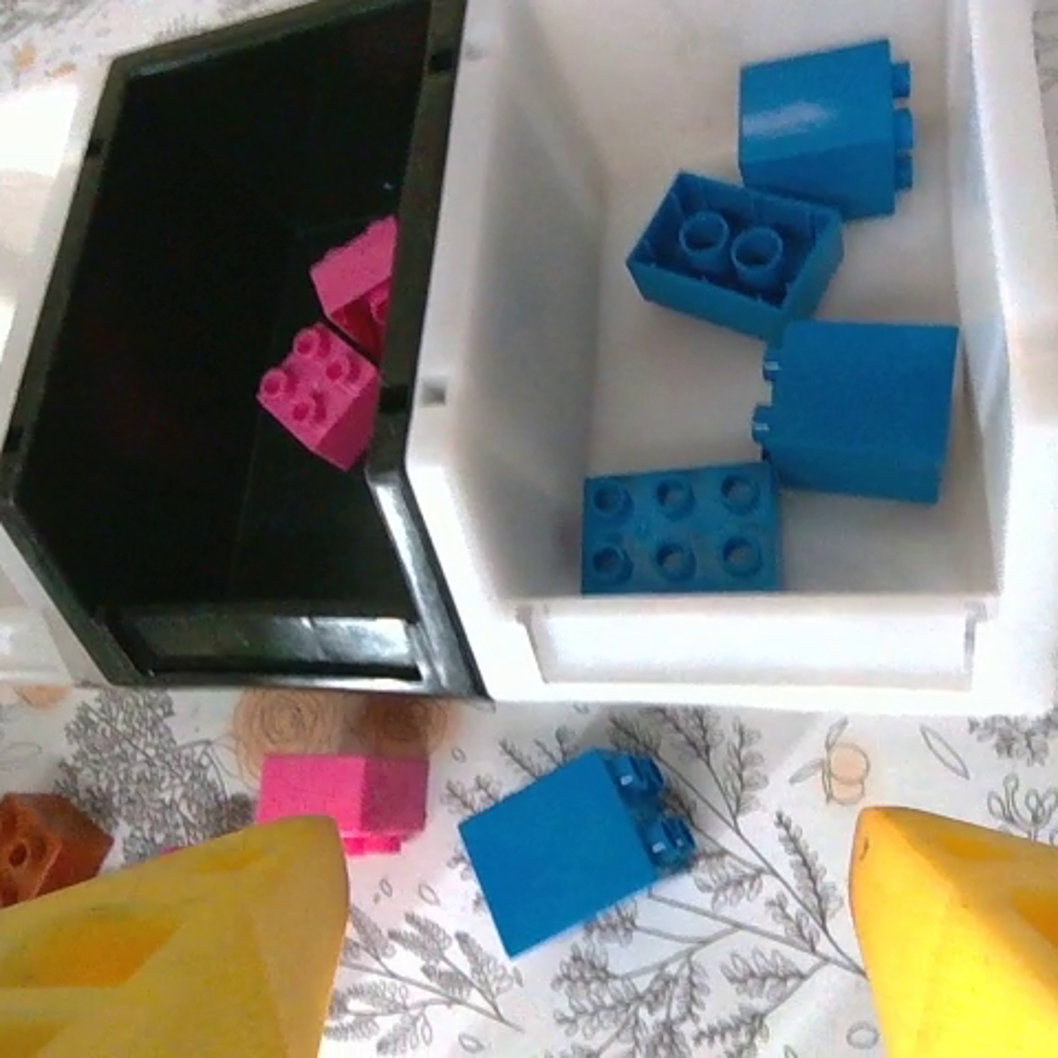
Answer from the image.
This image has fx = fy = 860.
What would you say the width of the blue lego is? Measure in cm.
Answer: 3.1 centimeters
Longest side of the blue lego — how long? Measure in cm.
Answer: 4.9 centimeters
